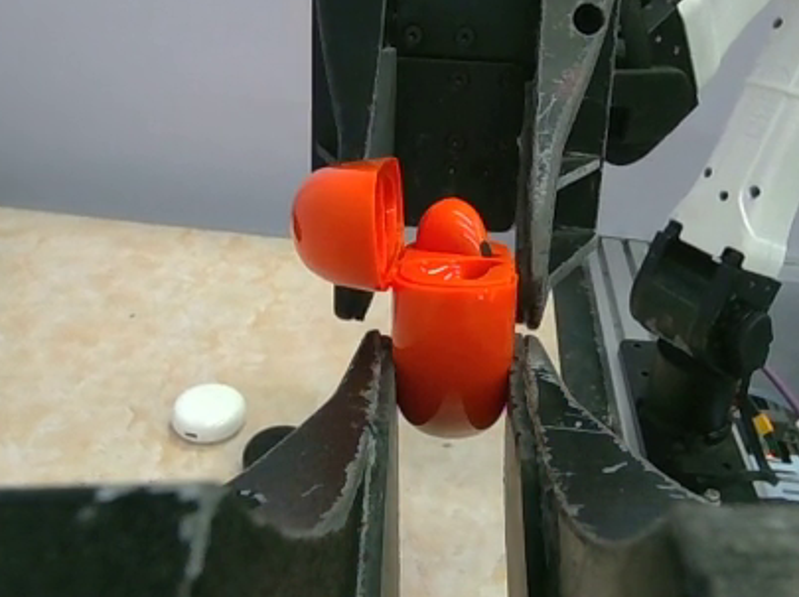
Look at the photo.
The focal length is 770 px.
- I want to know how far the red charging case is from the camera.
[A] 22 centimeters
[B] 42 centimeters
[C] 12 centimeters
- C
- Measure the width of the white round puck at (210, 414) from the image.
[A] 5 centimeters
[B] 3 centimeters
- A
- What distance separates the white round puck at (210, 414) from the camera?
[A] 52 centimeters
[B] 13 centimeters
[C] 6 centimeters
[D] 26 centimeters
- A
